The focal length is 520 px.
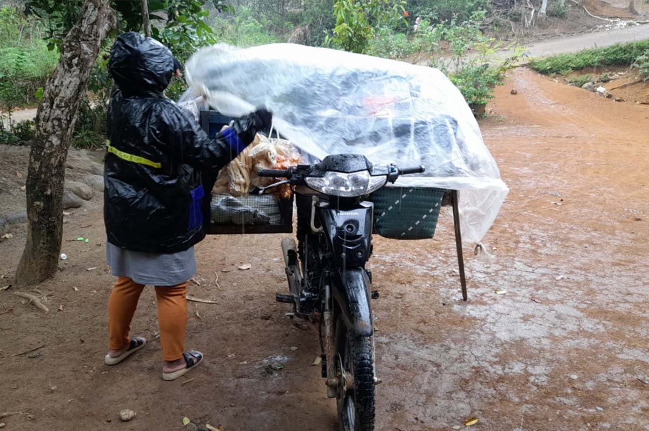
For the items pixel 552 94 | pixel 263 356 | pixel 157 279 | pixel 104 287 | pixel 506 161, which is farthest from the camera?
pixel 552 94

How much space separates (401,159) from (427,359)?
1.21 m

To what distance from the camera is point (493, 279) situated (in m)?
4.18

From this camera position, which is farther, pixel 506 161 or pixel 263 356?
pixel 506 161

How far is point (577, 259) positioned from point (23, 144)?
281 inches

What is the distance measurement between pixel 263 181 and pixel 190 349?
1195 millimetres

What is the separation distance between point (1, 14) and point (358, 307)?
17204mm

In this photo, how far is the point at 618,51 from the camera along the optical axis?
704 inches

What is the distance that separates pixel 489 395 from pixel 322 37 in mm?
17338

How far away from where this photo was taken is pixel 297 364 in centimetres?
298

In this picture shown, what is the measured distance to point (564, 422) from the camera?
2.50 meters

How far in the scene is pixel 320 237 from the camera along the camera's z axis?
8.46 feet

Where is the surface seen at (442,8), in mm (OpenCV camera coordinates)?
(5182, -9084, 22656)

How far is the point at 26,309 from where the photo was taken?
351 cm

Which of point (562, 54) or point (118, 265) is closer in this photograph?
point (118, 265)

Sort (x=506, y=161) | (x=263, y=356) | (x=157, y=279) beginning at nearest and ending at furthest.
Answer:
(x=157, y=279) → (x=263, y=356) → (x=506, y=161)

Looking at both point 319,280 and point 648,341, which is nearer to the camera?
point 319,280

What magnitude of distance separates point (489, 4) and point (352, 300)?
2430 centimetres

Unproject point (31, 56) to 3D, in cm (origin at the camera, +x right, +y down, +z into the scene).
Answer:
(-694, -376, 1222)

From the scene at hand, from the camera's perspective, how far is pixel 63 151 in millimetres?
3576

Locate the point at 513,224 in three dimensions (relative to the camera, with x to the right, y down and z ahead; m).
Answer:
(2.05, 0.10, 5.59)

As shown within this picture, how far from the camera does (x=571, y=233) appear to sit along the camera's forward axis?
5.26m

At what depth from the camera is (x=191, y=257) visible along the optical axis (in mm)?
2637
